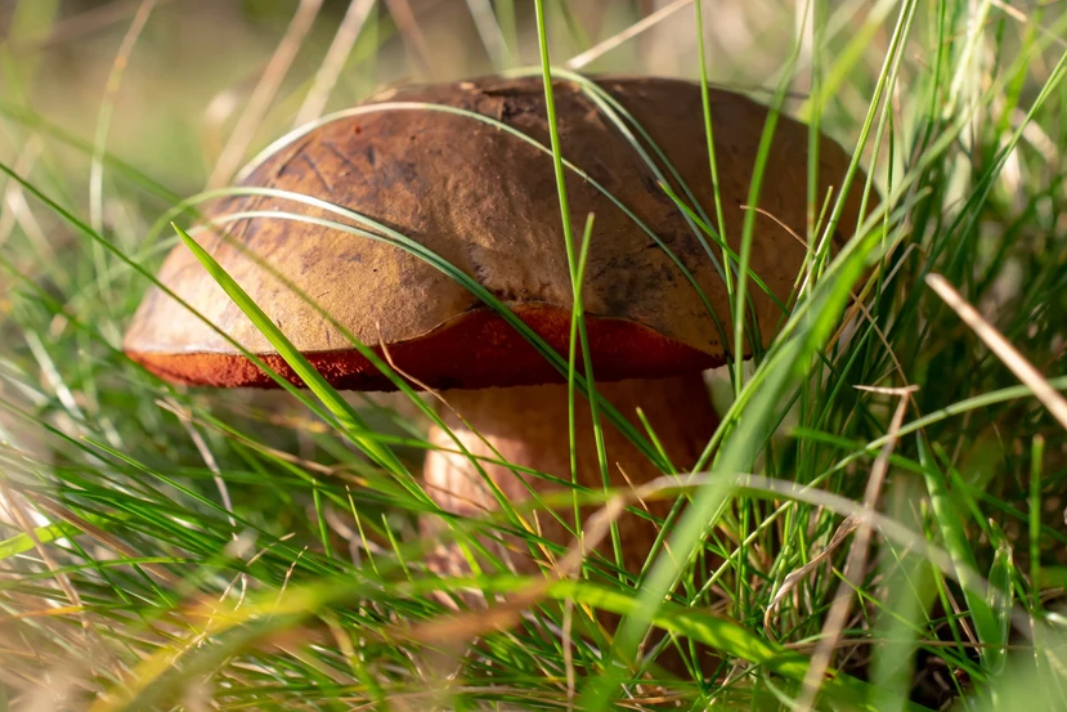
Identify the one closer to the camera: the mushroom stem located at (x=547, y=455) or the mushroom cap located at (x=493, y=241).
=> the mushroom cap
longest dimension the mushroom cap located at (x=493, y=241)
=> 10.7 cm
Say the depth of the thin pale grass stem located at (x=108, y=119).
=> 28.2 cm
